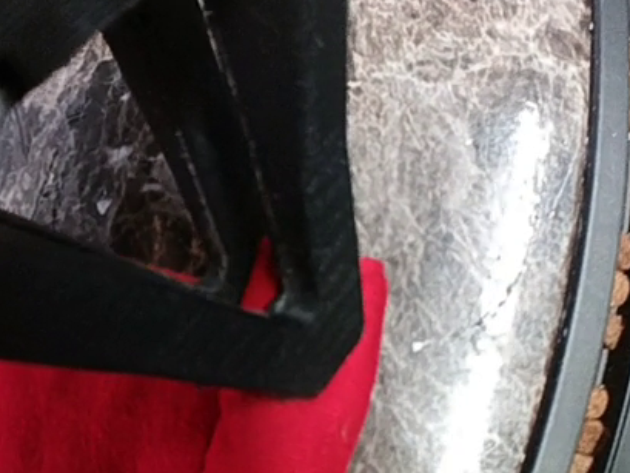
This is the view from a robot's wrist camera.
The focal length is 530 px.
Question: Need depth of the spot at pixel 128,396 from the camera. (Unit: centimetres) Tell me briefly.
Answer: Seen from the camera, the spot at pixel 128,396 lies at a depth of 9 cm.

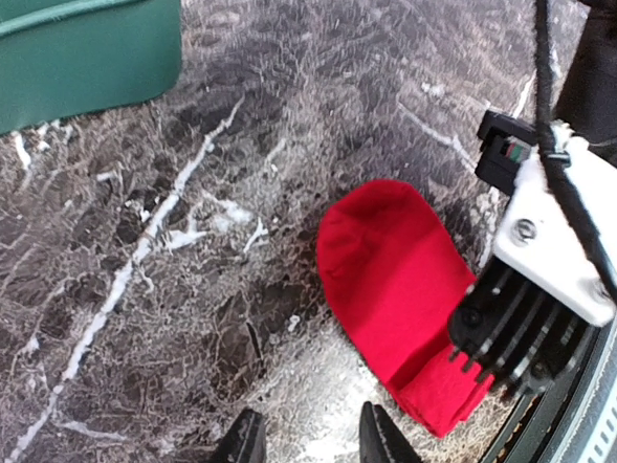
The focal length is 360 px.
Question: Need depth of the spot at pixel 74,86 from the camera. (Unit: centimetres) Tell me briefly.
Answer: Seen from the camera, the spot at pixel 74,86 lies at a depth of 14 cm.

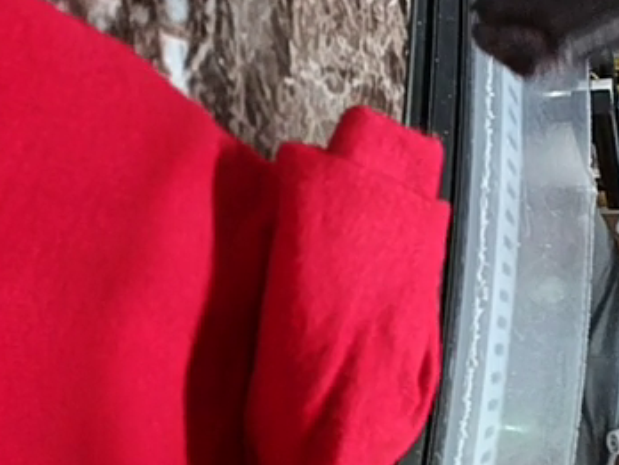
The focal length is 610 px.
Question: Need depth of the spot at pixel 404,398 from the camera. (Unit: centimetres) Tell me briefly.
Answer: Seen from the camera, the spot at pixel 404,398 lies at a depth of 9 cm.

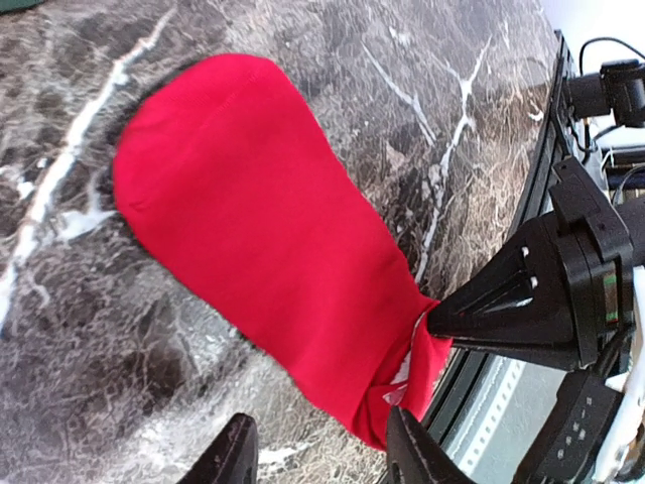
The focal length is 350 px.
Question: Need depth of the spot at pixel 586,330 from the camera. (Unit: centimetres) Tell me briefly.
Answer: Seen from the camera, the spot at pixel 586,330 lies at a depth of 10 cm.

